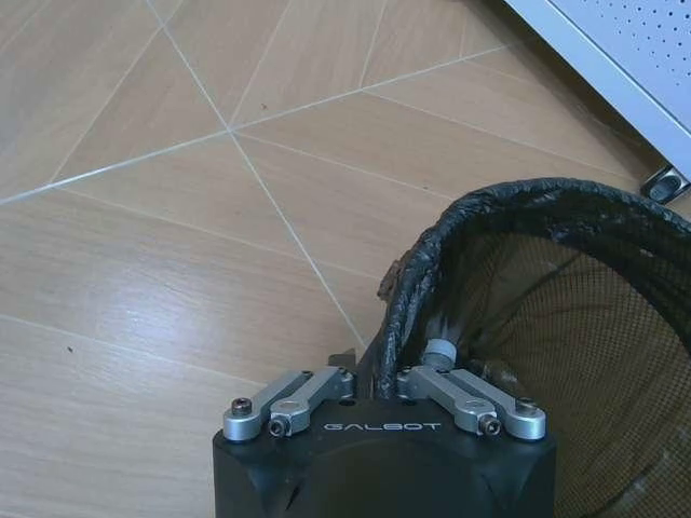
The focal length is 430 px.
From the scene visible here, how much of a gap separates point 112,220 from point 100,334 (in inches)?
4.73

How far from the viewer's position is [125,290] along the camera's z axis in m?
0.408

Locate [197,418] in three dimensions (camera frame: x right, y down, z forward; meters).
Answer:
(-0.134, 0.136, 0.375)

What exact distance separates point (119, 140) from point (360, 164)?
0.917ft

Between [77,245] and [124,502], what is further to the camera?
[77,245]

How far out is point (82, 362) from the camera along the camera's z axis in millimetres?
375

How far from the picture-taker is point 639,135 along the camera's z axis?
0.676m

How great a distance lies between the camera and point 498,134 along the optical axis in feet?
2.001

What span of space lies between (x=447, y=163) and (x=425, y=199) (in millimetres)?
72

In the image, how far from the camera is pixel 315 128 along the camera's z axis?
0.542 meters

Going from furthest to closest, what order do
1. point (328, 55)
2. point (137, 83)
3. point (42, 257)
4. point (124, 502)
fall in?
point (328, 55)
point (137, 83)
point (42, 257)
point (124, 502)

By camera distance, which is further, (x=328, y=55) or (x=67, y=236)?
(x=328, y=55)

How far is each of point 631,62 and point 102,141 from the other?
671mm

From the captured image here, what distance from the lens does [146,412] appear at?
36.8 cm

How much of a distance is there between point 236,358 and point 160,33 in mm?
449

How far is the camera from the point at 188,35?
568 mm

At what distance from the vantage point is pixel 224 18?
1.959 feet

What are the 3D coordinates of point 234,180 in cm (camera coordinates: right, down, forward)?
(-13.0, -9.6, 48.4)

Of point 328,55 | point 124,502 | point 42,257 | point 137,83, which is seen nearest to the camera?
point 124,502

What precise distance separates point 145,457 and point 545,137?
64.5cm

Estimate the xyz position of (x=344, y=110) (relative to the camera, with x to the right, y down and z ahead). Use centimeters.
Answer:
(-0.5, -20.6, 56.6)

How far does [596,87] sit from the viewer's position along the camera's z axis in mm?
609
